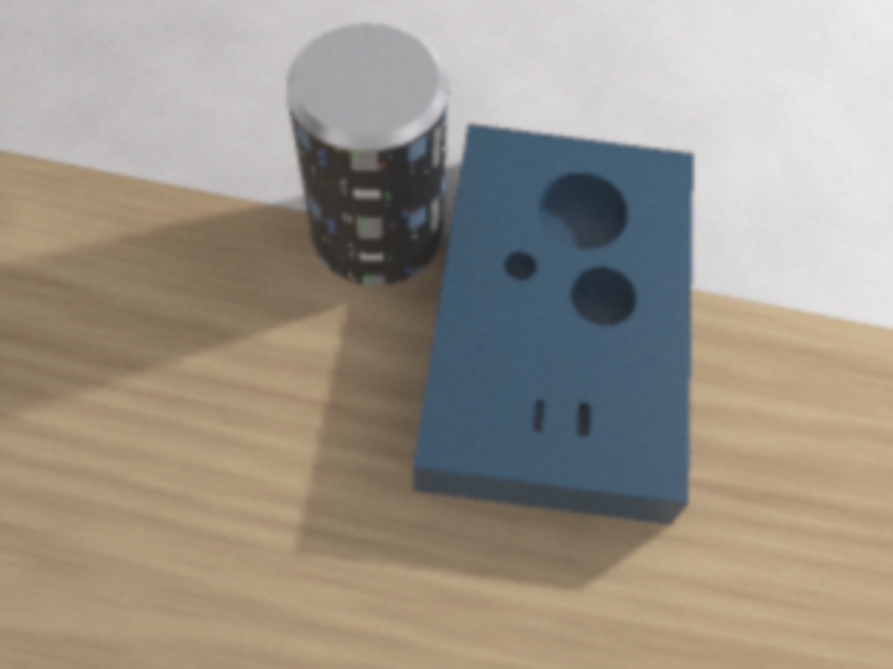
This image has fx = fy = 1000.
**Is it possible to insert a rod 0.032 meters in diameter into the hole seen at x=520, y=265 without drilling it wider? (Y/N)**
N

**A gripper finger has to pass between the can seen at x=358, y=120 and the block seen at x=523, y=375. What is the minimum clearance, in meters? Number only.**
0.005

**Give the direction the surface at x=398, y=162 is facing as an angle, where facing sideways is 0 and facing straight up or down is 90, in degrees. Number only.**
0

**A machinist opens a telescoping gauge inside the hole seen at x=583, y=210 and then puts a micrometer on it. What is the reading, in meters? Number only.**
0.044

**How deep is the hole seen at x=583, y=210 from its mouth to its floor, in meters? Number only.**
0.019

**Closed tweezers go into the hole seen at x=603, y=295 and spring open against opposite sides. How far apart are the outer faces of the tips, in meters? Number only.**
0.031

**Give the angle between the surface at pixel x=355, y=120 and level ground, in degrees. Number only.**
2

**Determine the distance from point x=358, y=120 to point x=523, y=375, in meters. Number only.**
0.133

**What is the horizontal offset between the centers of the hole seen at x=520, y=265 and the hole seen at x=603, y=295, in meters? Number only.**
0.041

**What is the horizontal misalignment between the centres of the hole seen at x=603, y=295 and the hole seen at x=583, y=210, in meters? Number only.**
0.047

